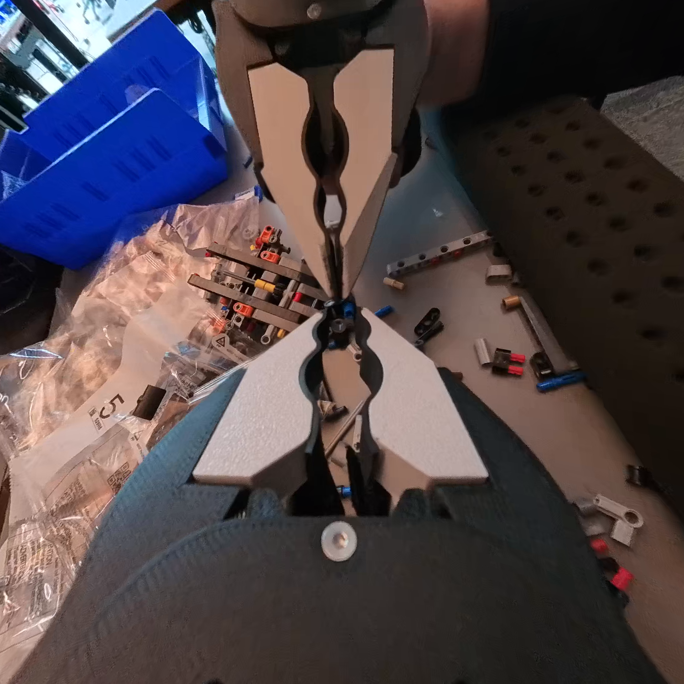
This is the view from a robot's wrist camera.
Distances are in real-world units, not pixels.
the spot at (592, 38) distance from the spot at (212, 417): 31 centimeters
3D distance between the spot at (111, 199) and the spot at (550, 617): 46 centimeters
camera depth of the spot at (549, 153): 19 centimeters
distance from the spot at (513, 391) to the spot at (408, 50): 17 centimeters
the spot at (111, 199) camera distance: 33 centimeters
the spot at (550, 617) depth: 4 centimeters
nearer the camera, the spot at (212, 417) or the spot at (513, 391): the spot at (212, 417)
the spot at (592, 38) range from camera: 19 centimeters
